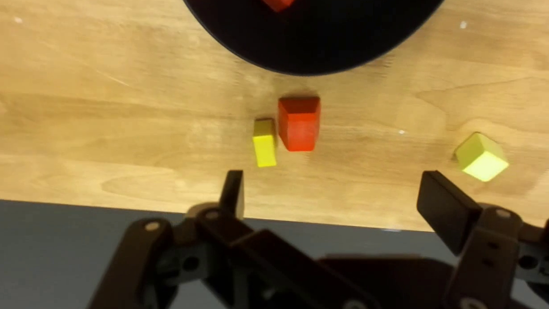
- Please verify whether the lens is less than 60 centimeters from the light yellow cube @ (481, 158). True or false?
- true
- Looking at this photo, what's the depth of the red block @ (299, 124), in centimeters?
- It's roughly 28.4 centimeters from the lens.
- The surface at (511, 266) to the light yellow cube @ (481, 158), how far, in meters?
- approx 0.265 meters
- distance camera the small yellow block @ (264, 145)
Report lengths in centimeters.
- Close to 30.1 centimeters.
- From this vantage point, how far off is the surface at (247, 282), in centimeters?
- 9.5 centimeters or so.
